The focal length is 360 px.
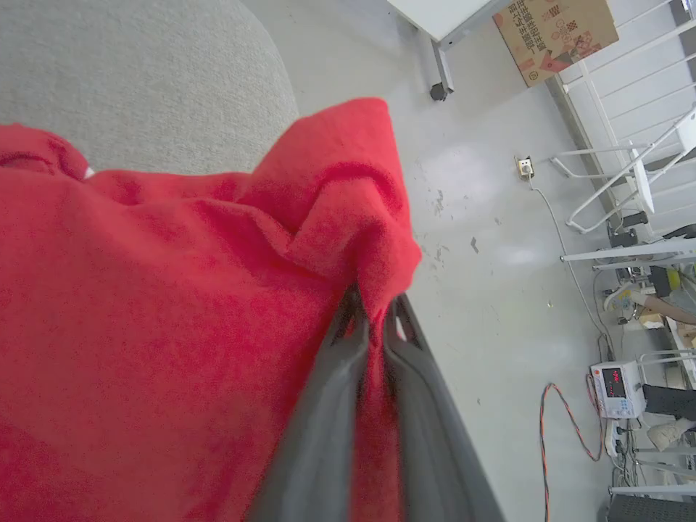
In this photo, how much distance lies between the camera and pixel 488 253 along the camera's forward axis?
4.547ft

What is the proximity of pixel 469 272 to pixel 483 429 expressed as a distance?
50.9 cm

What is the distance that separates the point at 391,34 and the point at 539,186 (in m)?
1.219

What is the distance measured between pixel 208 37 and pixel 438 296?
964 millimetres

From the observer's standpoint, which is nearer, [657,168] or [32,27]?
[32,27]

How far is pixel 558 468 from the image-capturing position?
4.445 feet

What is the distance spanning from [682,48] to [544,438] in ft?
8.954

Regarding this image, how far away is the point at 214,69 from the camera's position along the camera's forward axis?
25.6 cm

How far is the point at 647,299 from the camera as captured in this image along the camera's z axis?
217.7 cm

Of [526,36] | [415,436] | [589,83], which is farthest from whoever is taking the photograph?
[589,83]

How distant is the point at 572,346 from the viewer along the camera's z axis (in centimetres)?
174.7

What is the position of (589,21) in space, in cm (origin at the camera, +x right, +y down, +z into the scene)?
(129.3, -128.3, 181.2)

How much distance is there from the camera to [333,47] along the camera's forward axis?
3.298 feet

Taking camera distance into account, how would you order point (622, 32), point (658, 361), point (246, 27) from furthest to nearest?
point (658, 361) > point (622, 32) > point (246, 27)

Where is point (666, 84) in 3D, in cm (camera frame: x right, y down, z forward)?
(226.5, -125.7, 237.5)

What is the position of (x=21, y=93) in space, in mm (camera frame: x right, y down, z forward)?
(-155, -80, 168)

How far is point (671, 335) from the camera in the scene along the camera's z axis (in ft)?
9.641

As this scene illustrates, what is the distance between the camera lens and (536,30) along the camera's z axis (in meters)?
1.964

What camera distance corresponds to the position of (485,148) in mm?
1584

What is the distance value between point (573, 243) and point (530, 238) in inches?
25.17

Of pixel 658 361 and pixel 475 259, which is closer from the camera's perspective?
pixel 475 259

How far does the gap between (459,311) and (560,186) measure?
5.188 ft

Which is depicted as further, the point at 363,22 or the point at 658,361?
the point at 658,361
